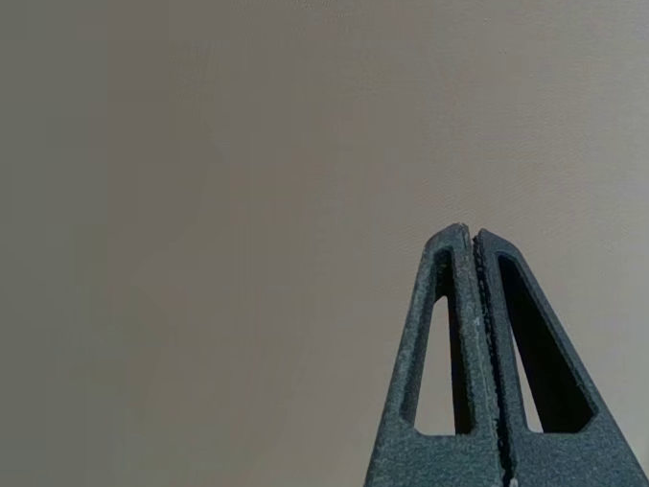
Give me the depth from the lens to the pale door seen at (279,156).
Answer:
That's 42.2 cm.
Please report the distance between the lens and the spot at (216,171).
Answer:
The spot at (216,171) sits about 43.4 cm away.
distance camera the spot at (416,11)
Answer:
That's 35.5 cm.
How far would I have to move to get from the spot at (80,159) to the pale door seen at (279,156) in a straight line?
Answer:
I get 13.1 cm.
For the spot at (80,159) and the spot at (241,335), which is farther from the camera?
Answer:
It's the spot at (241,335).
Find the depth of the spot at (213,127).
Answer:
I'd estimate 41.4 cm.
